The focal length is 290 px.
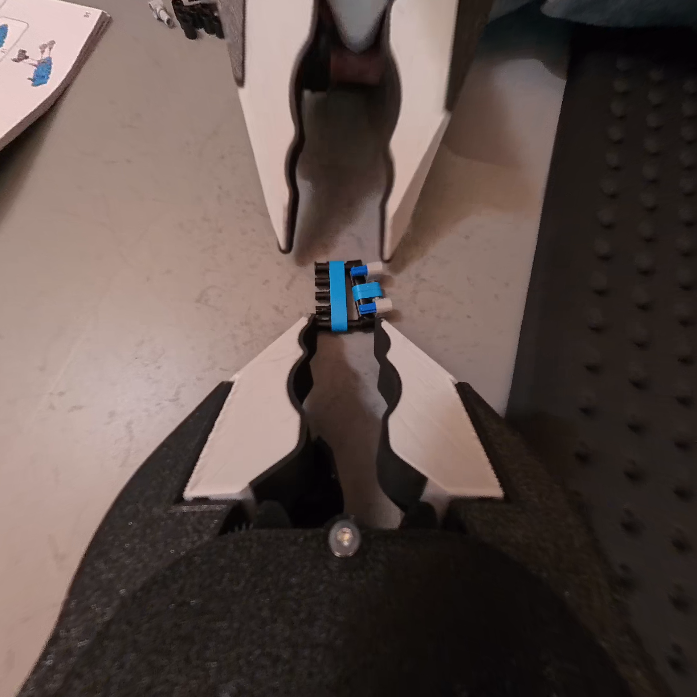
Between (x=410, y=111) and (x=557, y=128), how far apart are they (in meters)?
0.16

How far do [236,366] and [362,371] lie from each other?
63 mm

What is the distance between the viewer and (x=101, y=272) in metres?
0.15

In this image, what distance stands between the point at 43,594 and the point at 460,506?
168mm

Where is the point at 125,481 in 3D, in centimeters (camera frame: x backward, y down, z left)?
(-12.8, 5.8, 9.8)

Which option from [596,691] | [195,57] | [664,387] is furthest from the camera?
[195,57]

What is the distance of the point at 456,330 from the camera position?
16.1cm

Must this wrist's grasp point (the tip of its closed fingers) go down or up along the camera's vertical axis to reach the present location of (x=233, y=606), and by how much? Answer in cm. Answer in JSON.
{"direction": "down", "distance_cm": 5.3}

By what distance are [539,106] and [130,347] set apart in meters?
0.30

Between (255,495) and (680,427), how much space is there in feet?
0.63

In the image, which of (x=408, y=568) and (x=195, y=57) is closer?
(x=408, y=568)

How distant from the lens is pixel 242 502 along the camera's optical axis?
2.44 inches

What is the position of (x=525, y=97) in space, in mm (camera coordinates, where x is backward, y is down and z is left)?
(-209, -179, -127)

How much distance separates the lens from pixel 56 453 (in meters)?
0.13

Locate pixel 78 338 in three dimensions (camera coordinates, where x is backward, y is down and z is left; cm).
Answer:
(-14.1, -0.5, 13.0)

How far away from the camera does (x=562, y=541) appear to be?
0.180ft

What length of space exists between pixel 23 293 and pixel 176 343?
7.8cm

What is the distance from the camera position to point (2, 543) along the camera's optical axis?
119 millimetres

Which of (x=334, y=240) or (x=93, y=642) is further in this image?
(x=334, y=240)

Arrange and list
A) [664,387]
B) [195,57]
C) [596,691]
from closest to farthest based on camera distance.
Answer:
[596,691] < [664,387] < [195,57]

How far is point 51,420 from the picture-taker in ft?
0.43

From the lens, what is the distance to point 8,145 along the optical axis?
6.32 inches

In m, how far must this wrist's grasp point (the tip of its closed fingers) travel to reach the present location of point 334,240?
0.05

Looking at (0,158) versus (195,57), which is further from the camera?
(195,57)

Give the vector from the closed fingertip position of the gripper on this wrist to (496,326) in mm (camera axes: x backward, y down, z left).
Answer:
(-11, 2, -83)

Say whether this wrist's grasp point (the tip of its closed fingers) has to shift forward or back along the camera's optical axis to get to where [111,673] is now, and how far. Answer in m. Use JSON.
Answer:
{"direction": "back", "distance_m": 0.115}

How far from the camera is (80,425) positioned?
0.13 metres
